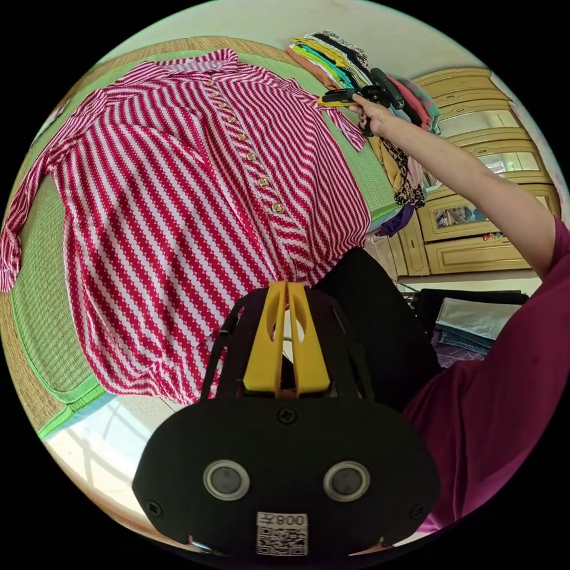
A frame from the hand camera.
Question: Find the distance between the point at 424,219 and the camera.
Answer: 113.0cm

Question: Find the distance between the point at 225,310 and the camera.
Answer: 15.4cm

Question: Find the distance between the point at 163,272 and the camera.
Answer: 12.6cm

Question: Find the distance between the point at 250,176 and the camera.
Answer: 17.9cm

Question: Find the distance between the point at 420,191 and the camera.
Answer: 46.6cm

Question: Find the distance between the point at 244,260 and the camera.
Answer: 16.8cm

